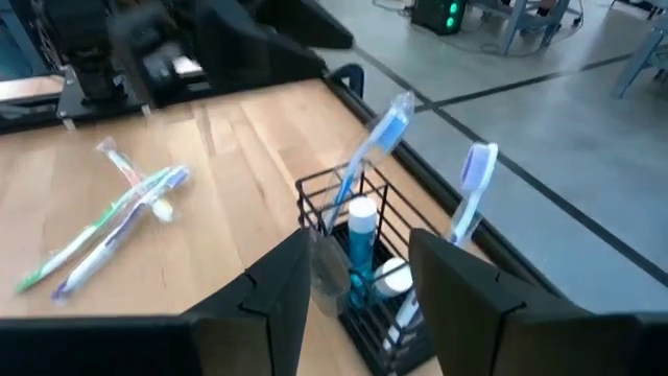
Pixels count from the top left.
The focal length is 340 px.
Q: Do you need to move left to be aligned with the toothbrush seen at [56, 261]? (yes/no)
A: yes
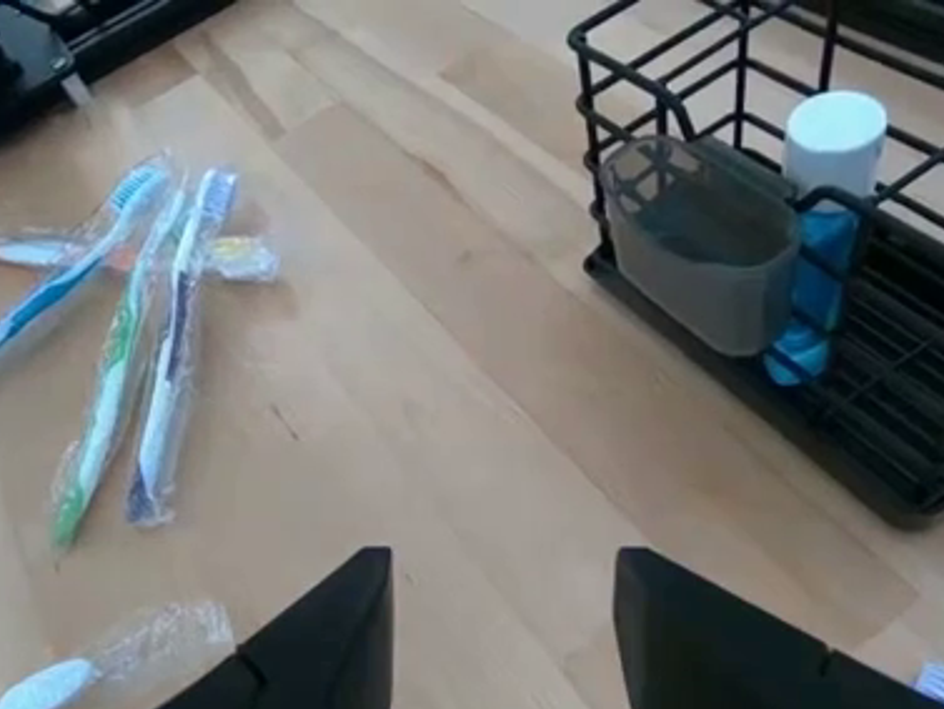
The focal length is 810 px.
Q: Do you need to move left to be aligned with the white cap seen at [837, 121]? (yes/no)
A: no
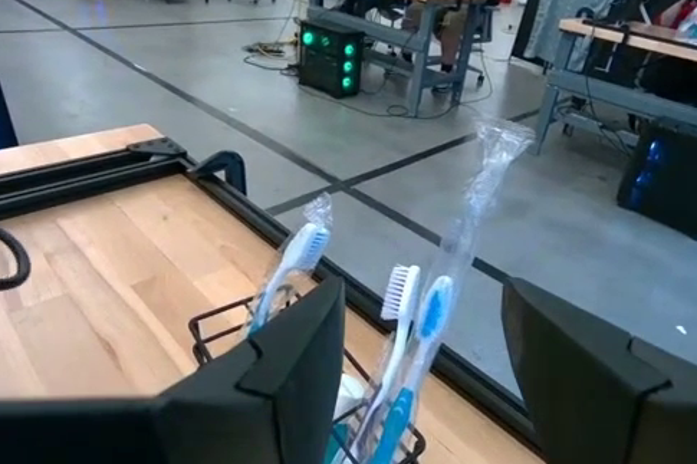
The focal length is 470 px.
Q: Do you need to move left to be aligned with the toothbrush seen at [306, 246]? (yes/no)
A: yes
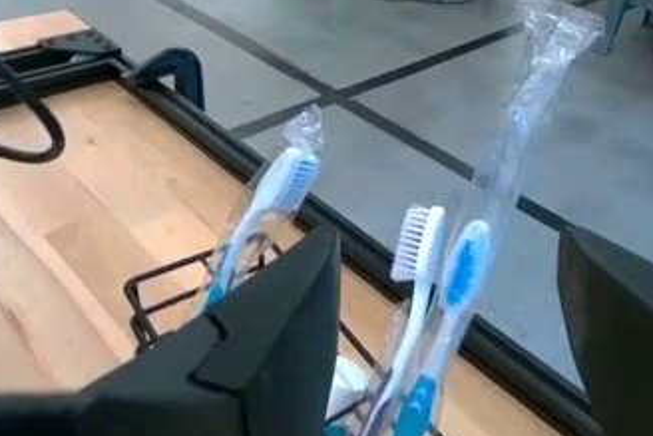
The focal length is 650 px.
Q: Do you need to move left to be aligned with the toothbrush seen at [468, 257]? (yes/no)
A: no
